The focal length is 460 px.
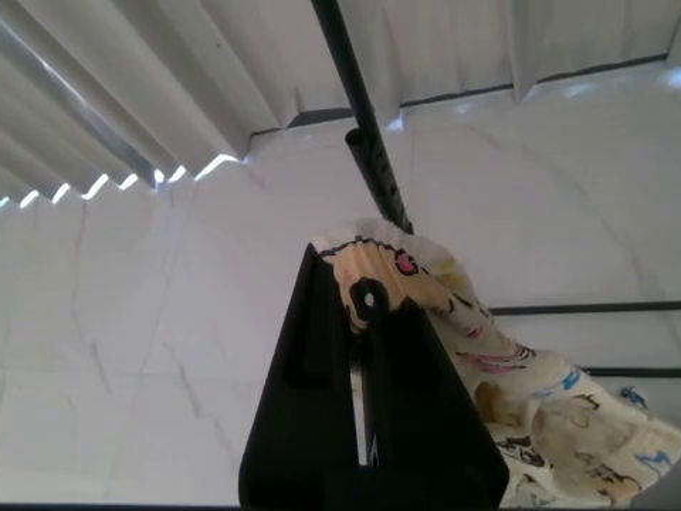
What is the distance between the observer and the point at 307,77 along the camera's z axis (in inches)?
57.55

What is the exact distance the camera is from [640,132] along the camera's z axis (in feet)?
4.036

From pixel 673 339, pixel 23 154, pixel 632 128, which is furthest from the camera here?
pixel 23 154

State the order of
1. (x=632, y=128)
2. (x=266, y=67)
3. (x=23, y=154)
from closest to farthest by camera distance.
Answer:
1. (x=632, y=128)
2. (x=266, y=67)
3. (x=23, y=154)

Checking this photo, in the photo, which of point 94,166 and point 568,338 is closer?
point 568,338

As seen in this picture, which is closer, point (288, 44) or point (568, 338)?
point (568, 338)

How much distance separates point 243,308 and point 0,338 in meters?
1.026

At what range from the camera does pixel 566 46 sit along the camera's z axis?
1290 millimetres

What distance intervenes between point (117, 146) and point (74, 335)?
67.9cm

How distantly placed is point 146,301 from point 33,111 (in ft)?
2.442

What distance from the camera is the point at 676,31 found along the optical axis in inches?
48.18

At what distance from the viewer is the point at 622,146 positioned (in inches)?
48.29

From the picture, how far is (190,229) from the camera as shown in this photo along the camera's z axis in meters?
1.563

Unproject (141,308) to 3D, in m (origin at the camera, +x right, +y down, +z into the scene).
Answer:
(-0.660, 0.177, 1.475)

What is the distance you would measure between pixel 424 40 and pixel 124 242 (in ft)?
3.975

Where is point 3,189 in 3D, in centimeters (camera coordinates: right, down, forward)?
(-148.7, -29.2, 190.9)

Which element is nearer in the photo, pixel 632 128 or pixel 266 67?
pixel 632 128

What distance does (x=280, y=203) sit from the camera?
1499 millimetres

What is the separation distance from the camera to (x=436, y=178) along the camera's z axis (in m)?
1.360

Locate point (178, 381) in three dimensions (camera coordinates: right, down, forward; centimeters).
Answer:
(-47.3, 36.7, 130.5)

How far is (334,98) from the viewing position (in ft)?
5.022

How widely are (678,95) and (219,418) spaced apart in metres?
1.465

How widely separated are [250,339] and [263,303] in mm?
114
